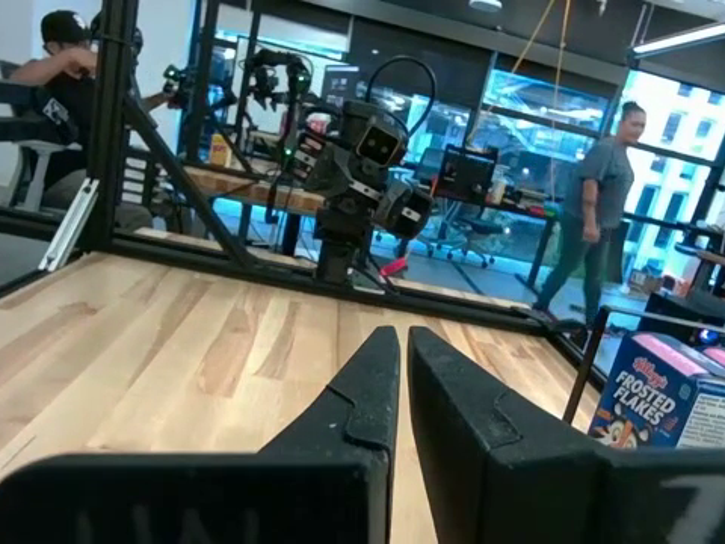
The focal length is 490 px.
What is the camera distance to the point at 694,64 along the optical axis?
15.082 ft

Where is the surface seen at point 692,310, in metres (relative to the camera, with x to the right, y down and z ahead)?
(2.296, 0.269, 3.407)

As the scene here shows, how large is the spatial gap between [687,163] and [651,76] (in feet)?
3.02

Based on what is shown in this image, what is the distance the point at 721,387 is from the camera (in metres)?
0.27

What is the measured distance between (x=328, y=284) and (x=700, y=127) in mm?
5323

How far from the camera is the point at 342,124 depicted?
2.012 feet

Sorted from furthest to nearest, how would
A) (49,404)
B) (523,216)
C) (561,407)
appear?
(523,216), (561,407), (49,404)

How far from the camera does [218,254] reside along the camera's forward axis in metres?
0.80

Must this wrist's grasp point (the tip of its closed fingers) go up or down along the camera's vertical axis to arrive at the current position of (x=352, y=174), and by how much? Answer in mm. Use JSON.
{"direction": "up", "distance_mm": 136}

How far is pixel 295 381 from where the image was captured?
0.50m

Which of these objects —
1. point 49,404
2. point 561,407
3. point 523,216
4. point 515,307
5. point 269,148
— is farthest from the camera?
point 523,216

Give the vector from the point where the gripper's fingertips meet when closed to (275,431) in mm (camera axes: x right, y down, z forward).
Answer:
(-84, 116, 307)

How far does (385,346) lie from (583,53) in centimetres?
536.7

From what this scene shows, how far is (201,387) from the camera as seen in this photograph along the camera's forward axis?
45.4 cm

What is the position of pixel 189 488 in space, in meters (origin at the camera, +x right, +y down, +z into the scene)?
(-0.012, 0.015, 0.035)

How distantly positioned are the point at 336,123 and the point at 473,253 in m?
4.12

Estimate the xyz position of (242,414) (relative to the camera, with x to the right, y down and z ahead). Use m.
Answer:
(-0.104, 0.124, 0.428)

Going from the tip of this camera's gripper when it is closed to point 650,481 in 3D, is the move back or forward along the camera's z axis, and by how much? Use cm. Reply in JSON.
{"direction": "back", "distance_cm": 7.4}

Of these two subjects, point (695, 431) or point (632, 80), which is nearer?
point (695, 431)

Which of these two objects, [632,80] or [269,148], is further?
[632,80]

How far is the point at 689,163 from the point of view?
478.1 cm

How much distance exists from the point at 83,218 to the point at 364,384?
2.413 feet

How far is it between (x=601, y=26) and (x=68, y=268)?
521.2 centimetres

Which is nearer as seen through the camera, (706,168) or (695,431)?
(695,431)

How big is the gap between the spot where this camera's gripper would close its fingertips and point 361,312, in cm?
63.3

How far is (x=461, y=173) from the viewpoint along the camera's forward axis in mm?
3777

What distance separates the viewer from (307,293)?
2.506 feet
